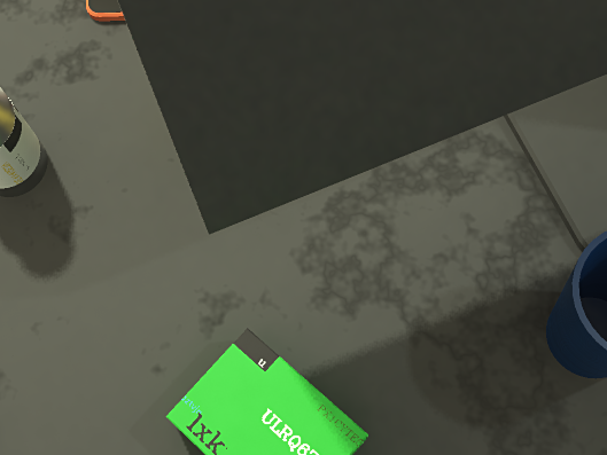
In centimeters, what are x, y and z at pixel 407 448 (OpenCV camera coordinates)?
(5.6, 12.0, 46.9)

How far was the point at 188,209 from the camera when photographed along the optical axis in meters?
0.517

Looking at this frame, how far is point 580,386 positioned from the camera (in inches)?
18.83

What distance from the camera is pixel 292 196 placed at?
1.355ft

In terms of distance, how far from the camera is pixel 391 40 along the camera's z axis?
12.34 inches

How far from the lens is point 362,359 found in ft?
1.592

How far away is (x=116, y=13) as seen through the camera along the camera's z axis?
1.821ft

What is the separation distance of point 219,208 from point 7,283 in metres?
0.187

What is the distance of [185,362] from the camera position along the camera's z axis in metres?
0.486

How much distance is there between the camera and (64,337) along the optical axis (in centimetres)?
49.2

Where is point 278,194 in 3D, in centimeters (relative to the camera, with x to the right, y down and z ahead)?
(-1.2, -1.6, 40.3)

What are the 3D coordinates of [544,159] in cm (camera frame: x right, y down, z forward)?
(13.9, -3.9, 51.2)

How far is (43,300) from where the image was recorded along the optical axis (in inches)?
19.68
